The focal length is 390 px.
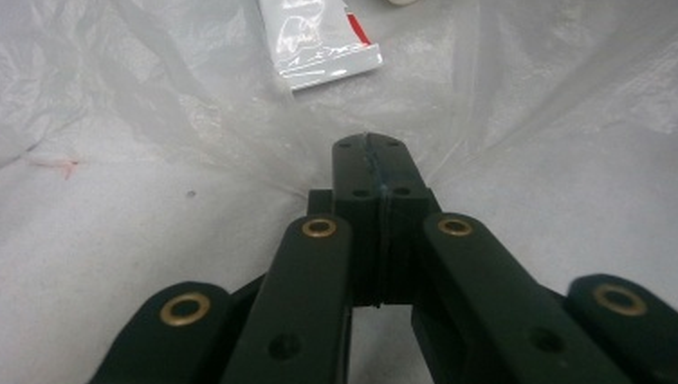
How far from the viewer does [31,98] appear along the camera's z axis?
12.0 centimetres

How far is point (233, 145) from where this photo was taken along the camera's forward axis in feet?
0.375

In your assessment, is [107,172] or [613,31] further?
[613,31]

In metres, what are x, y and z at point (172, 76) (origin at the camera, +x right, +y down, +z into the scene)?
(-0.053, -0.036, 0.124)

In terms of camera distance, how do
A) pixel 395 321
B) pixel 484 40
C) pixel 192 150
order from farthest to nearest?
pixel 484 40, pixel 192 150, pixel 395 321

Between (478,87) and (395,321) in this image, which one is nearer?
(395,321)

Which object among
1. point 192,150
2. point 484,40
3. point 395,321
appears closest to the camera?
point 395,321

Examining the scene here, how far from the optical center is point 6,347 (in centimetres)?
9.0

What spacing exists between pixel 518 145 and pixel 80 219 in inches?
4.91

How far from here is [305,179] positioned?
0.110 meters

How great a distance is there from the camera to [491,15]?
139mm

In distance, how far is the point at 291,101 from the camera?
0.121 metres

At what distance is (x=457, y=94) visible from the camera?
124 mm

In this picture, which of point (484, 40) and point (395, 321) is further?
point (484, 40)

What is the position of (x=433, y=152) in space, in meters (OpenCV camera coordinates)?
(0.028, -0.012, 0.115)

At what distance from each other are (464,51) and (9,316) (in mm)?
148

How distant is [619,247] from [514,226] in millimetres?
28

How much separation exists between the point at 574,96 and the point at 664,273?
0.058m

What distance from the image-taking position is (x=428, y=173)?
0.111 m

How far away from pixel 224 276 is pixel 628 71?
0.144 m

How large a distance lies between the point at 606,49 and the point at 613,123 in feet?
0.104

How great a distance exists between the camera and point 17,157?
0.111 m

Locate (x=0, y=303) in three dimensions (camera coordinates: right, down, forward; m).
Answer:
(-0.081, 0.027, 0.094)
